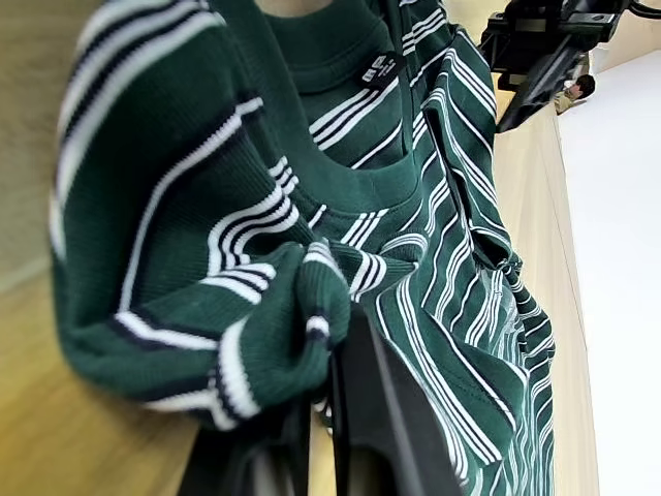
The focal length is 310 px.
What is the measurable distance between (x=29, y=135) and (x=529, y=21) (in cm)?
31.2

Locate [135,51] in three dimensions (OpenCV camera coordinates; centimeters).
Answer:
(-4.0, -4.5, 6.5)

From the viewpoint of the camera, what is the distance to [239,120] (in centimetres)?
7.8

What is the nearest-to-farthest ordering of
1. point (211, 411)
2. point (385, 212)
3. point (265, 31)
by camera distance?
point (211, 411)
point (265, 31)
point (385, 212)

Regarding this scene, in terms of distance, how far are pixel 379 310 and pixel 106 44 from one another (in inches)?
4.49

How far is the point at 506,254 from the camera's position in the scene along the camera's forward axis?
263 millimetres

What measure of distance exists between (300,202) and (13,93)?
0.242 feet

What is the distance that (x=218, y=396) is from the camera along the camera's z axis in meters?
0.06

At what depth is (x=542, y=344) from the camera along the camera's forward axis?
1.117 ft

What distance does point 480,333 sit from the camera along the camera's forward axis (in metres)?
0.23

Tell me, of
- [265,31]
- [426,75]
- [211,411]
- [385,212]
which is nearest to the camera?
[211,411]

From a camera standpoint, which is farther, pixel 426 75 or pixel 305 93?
pixel 426 75

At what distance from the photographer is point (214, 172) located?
0.250 feet

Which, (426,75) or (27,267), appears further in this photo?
(426,75)

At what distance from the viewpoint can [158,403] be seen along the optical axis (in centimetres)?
6.8

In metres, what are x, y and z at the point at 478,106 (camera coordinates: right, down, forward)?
(0.113, -0.121, 0.238)

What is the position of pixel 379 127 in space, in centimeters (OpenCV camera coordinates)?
(2.3, -6.4, 14.4)

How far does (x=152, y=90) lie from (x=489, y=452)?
0.21 meters

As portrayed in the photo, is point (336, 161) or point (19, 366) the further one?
point (336, 161)

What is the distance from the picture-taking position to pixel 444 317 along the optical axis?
0.19 m

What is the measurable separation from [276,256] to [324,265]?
1.3cm

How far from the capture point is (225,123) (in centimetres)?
7.6

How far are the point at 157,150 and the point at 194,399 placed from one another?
0.06 metres
